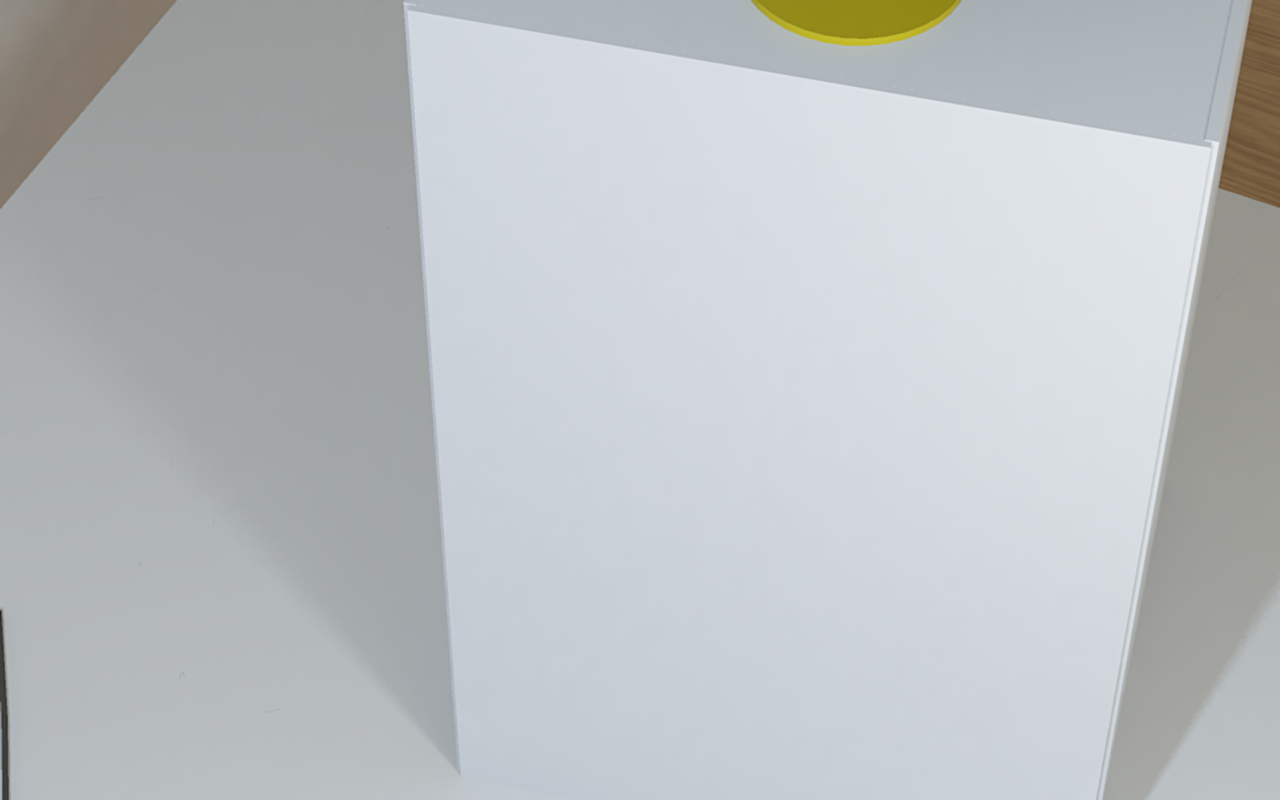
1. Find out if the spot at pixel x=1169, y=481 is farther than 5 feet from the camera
yep
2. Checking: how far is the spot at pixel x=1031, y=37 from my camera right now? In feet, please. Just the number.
4.5
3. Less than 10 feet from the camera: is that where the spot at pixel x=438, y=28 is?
yep
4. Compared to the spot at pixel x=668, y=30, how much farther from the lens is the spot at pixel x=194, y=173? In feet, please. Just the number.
2.3
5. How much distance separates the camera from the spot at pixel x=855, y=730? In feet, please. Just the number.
5.5
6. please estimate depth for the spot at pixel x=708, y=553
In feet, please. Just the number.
5.3
